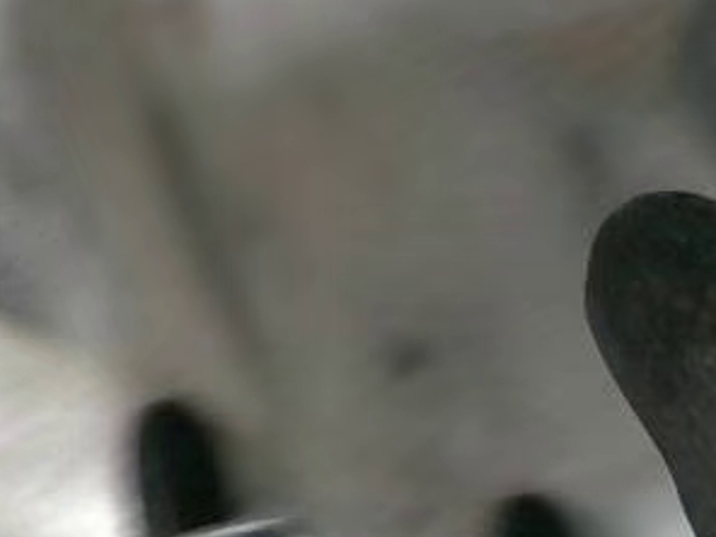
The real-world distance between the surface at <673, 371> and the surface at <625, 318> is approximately 0.009m.
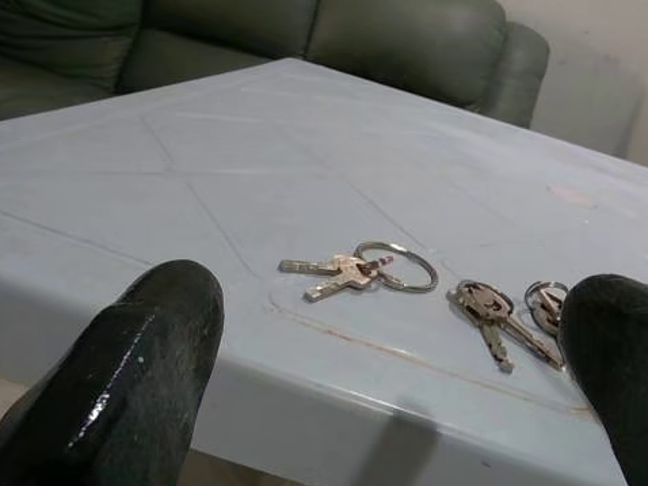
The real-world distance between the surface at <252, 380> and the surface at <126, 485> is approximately 0.119m.
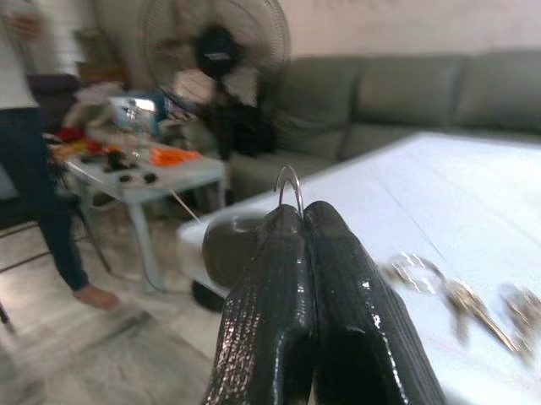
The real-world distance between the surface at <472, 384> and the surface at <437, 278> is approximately 0.107m.
